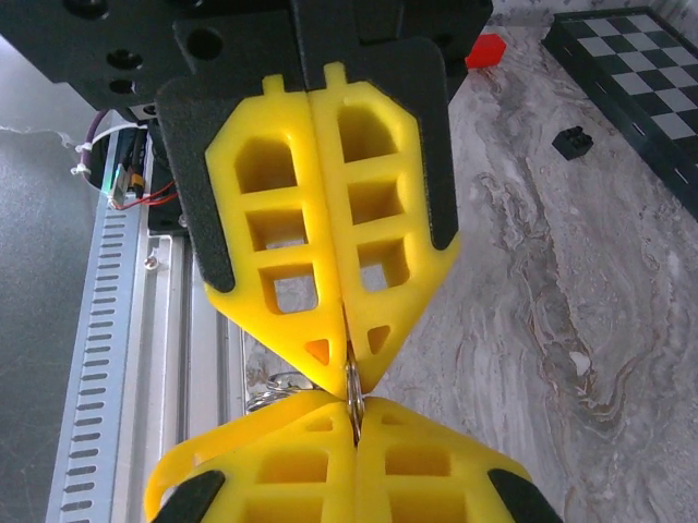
Question: how far is the point at (110, 483) from the point at (392, 214) in real life
Answer: 12.3 inches

Question: how far is the point at (83, 299) from the point at (125, 73) in real life
Answer: 13.0 inches

Question: how far is the point at (325, 50) from the point at (468, 150) in real life
Answer: 18.1 inches

Question: Please tell me the depth of the point at (26, 269) as seen from the camera.
Answer: 14.3 inches

Question: How far does the point at (392, 214) lie from the point of view of this shot?
Answer: 3.5 inches

Question: Compute the depth difference, the point at (110, 483) minus the point at (325, 50).
Answer: 8.5 inches

Question: Give the range difference of the point at (83, 299) relative to the point at (125, 73).
Answer: 10.5 inches

Question: Camera distance of the point at (468, 150)?
Answer: 19.7 inches

